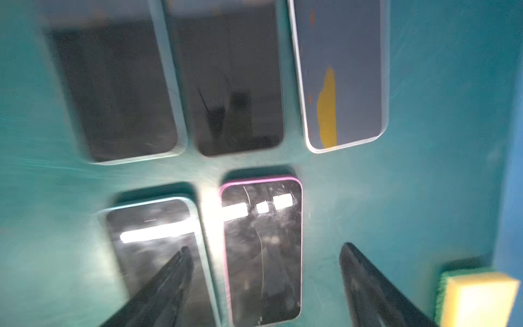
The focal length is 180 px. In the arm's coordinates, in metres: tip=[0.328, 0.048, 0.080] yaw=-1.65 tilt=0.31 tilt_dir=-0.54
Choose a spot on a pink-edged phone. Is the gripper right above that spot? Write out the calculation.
Pink-edged phone: pixel (262, 215)
Spot straight below the gripper: (250, 198)
Offset right in the picture ~ 0.010 m
Offset up in the picture ~ -0.018 m
Picture right, in the arm's axes = (cos(yaw), sin(yaw)) = (cos(-1.65), sin(-1.65)) = (-0.079, -0.997)
Picture up, in the arm's axes = (-sin(yaw), cos(yaw)) = (0.997, -0.079)
Move = offset right * picture right + offset up * picture up = 0.010 * (-0.079, -0.997) + (-0.018) * (0.997, -0.079) = (-0.019, -0.009) m
New position = tip + move = (0.328, 0.048) + (-0.019, -0.009) = (0.309, 0.039) m
Length of the move = sqrt((-0.019)**2 + (-0.009)**2) = 0.021 m
Lined up (within 0.02 m)? 0.021 >= 0.02, so no
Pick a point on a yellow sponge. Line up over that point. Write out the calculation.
Yellow sponge: pixel (478, 300)
Spot straight below the gripper: (250, 198)
Offset right in the picture ~ 0.243 m
Offset up in the picture ~ -0.120 m
Picture right, in the arm's axes = (cos(yaw), sin(yaw)) = (cos(-1.65), sin(-1.65)) = (-0.079, -0.997)
Picture up, in the arm's axes = (-sin(yaw), cos(yaw)) = (0.997, -0.079)
Move = offset right * picture right + offset up * picture up = 0.243 * (-0.079, -0.997) + (-0.120) * (0.997, -0.079) = (-0.139, -0.233) m
New position = tip + move = (0.328, 0.048) + (-0.139, -0.233) = (0.189, -0.185) m
Length of the move = sqrt((-0.139)**2 + (-0.233)**2) = 0.271 m
Already lined up (within 0.02 m)? 0.271 >= 0.02, so no
